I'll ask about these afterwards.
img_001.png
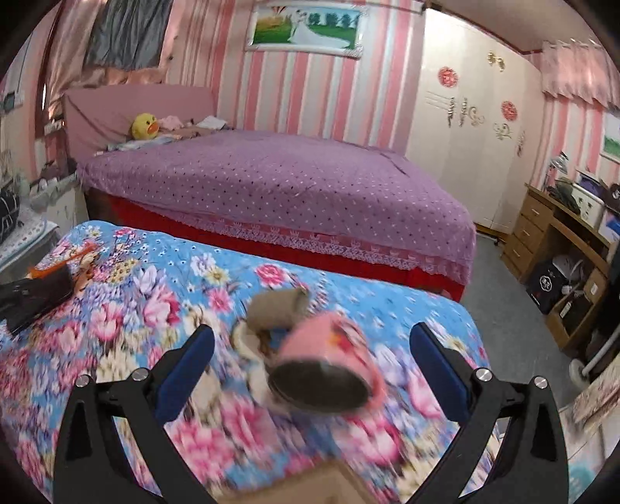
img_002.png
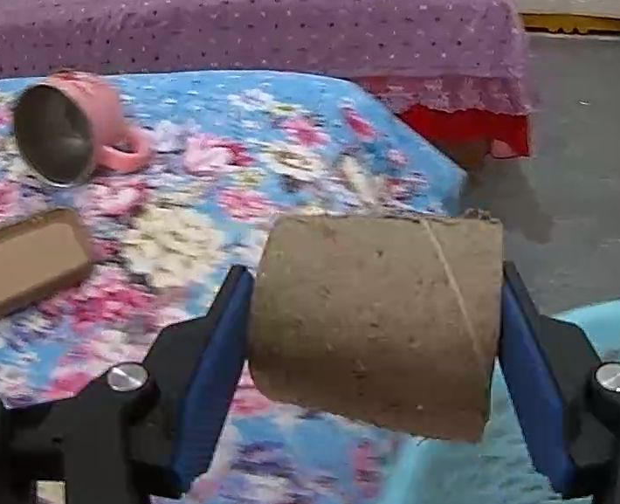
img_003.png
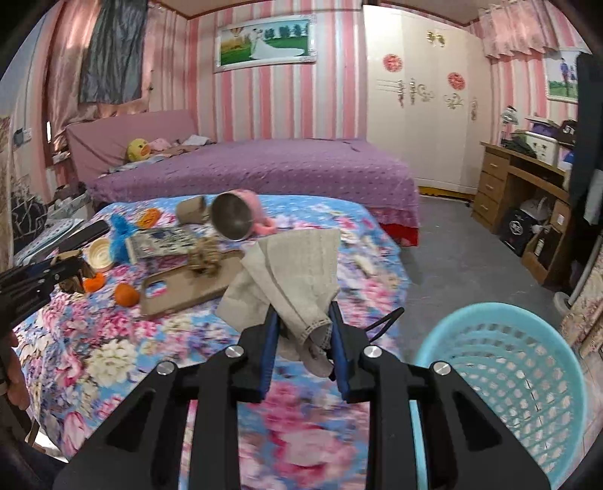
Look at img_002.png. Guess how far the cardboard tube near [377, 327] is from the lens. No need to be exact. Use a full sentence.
The image puts the cardboard tube near [377, 327] at a depth of 108 mm.
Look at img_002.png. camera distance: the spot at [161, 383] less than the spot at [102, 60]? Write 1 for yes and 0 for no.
1
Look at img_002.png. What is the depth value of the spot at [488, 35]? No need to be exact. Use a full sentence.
The z-distance from the camera to the spot at [488, 35] is 927 mm.
